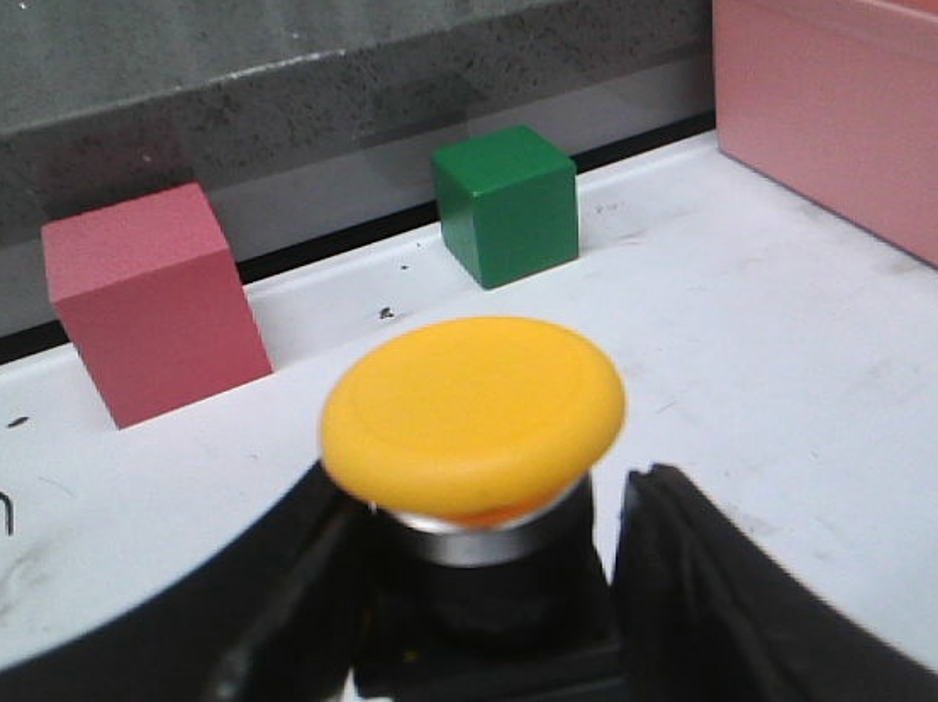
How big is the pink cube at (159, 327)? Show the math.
True size ≈ 8.1 cm
Opposite edges: (116, 206), (186, 402)
Size in the image = sqrt((186 - 116)^2 + (402 - 206)^2) = 208 px
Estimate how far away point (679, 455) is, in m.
0.28
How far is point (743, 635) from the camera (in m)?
0.08
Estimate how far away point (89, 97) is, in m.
0.33
